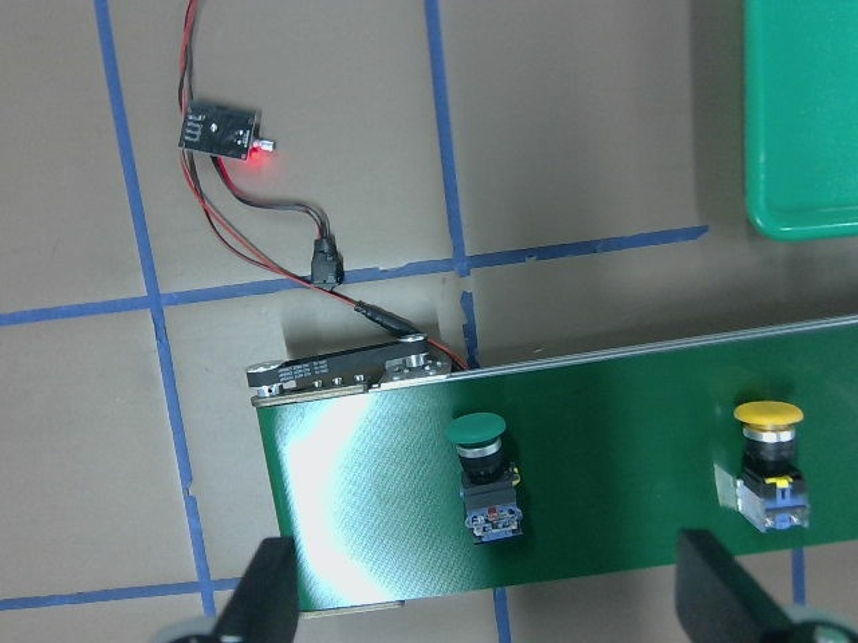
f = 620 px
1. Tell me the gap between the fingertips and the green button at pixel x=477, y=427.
239 millimeters
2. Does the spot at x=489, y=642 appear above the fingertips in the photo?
no
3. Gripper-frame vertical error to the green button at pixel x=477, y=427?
down by 36 millimeters
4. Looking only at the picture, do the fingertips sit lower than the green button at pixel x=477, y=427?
yes
